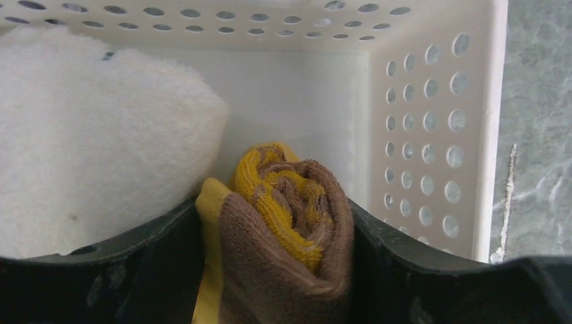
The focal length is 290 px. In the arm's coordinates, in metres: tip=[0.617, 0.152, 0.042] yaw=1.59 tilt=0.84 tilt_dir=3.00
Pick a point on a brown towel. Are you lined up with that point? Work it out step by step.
Brown towel: at (278, 224)
Where the gripper would land, going straight down: (273, 198)
Offset right in the image: about -0.006 m
Offset up in the image: about 0.002 m
Image right, in the arm's axes = (cos(yaw), sin(yaw)) = (cos(1.59), sin(1.59)) = (-0.019, 1.000)
Image up, in the arm's axes = (-sin(yaw), cos(yaw)) = (-1.000, -0.019)
Move = offset right * image right + offset up * image up = -0.006 * (-0.019, 1.000) + 0.002 * (-1.000, -0.019) = (-0.002, -0.006) m
Target = tip + move = (0.617, 0.152) + (-0.002, -0.006) = (0.615, 0.146) m
Length of the move = sqrt((-0.002)^2 + (-0.006)^2) = 0.006 m
Lined up (within 0.02 m)? 0.006 < 0.02, so yes
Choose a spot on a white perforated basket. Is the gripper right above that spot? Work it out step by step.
White perforated basket: at (360, 79)
Where the gripper would land, going straight down: (273, 198)
Offset right in the image: about 0.055 m
Offset up in the image: about 0.068 m
Image right, in the arm's axes = (cos(yaw), sin(yaw)) = (cos(1.59), sin(1.59)) = (-0.019, 1.000)
Image up, in the arm's axes = (-sin(yaw), cos(yaw)) = (-1.000, -0.019)
Move = offset right * image right + offset up * image up = 0.055 * (-0.019, 1.000) + 0.068 * (-1.000, -0.019) = (-0.069, 0.054) m
Target = tip + move = (0.617, 0.152) + (-0.069, 0.054) = (0.548, 0.206) m
Length of the move = sqrt((-0.069)^2 + 0.054^2) = 0.088 m
Lined up (within 0.02 m)? 0.088 >= 0.02, so no
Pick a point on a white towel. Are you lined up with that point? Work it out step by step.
White towel: at (112, 124)
Where the gripper would land, going straight down: (273, 198)
Offset right in the image: about -0.059 m
Offset up in the image: about 0.034 m
Image right, in the arm's axes = (cos(yaw), sin(yaw)) = (cos(1.59), sin(1.59)) = (-0.019, 1.000)
Image up, in the arm's axes = (-sin(yaw), cos(yaw)) = (-1.000, -0.019)
Move = offset right * image right + offset up * image up = -0.059 * (-0.019, 1.000) + 0.034 * (-1.000, -0.019) = (-0.033, -0.060) m
Target = tip + move = (0.617, 0.152) + (-0.033, -0.060) = (0.584, 0.092) m
Length of the move = sqrt((-0.033)^2 + (-0.060)^2) = 0.068 m
Lined up (within 0.02 m)? 0.068 >= 0.02, so no
